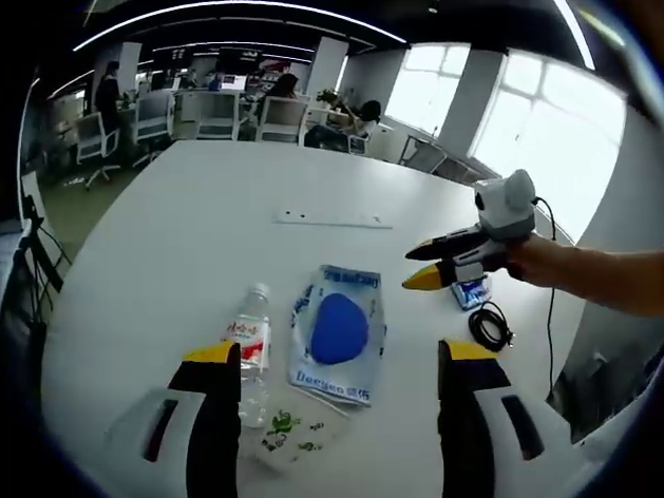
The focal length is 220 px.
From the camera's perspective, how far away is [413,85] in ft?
10.049

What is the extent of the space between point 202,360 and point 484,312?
48.8cm

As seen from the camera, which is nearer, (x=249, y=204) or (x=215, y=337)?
(x=215, y=337)

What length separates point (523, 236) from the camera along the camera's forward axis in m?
0.192

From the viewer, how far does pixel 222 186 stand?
0.511 meters

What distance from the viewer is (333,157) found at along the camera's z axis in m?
0.908

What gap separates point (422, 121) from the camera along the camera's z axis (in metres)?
3.009

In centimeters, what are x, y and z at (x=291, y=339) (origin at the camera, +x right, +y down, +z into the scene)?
(-5.1, 11.4, 26.3)

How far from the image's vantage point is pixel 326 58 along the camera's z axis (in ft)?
13.469

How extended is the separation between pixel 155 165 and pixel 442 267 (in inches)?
32.83

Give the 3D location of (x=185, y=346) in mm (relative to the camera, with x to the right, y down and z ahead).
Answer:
(-183, 121, 213)

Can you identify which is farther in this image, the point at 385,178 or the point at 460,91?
the point at 460,91

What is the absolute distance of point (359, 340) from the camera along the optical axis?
11.09 inches

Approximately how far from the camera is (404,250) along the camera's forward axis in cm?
49.1

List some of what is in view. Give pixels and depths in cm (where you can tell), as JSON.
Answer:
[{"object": "white power strip", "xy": [332, 218], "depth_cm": 51.4}, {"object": "white bench", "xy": [153, 248], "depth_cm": 30.4}, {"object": "coiled black cable", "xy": [491, 329]}, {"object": "small blue packet", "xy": [470, 293], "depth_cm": 40.7}, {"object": "paper cup", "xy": [286, 437]}, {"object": "blue-and-white wipes pack", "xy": [338, 330], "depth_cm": 28.5}]

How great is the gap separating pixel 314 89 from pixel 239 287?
603.4cm

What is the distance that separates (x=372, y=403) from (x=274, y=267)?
0.828ft
